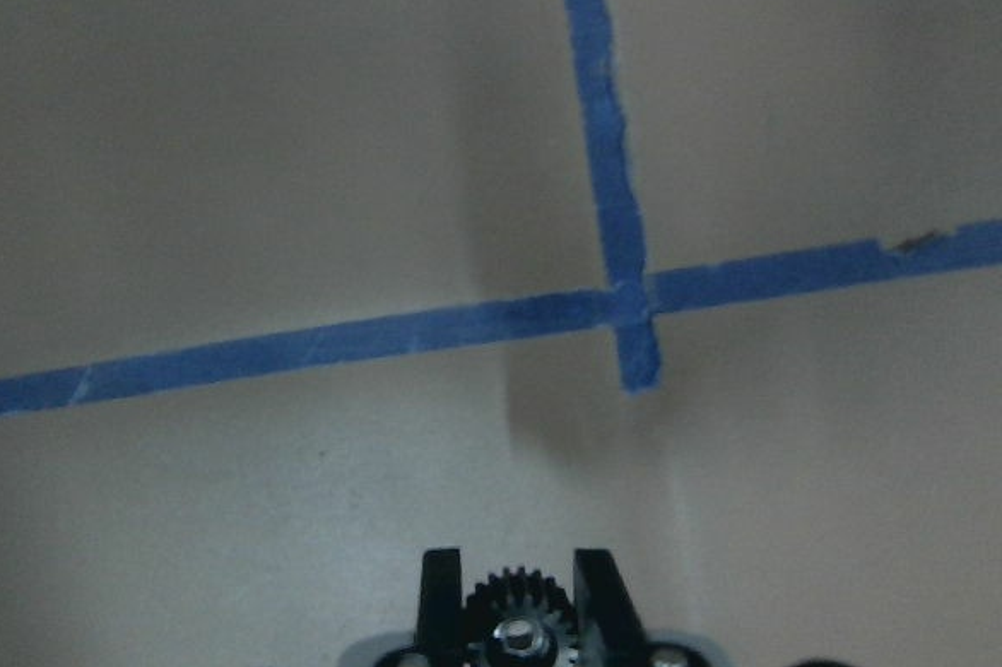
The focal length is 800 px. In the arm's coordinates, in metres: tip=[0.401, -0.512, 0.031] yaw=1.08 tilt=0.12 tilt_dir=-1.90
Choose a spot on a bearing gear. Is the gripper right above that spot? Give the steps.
Bearing gear: at (520, 616)
Going straight down, the gripper lands at: (516, 599)
Offset right in the image: about 0.001 m
Offset up in the image: about 0.000 m
Image right, in the arm's axes = (cos(yaw), sin(yaw)) = (cos(1.08), sin(1.08)) = (0.471, 0.882)
Image up, in the arm's axes = (-sin(yaw), cos(yaw)) = (-0.882, 0.471)
Move = offset right * image right + offset up * image up = 0.001 * (0.471, 0.882) + 0.000 * (-0.882, 0.471) = (0.000, 0.001) m
Goal = tip + move = (0.401, -0.512) + (0.000, 0.001) = (0.401, -0.511) m
Length of the move = sqrt(0.000^2 + 0.001^2) = 0.001 m
Lined up (within 0.02 m)? 0.001 < 0.02, so yes
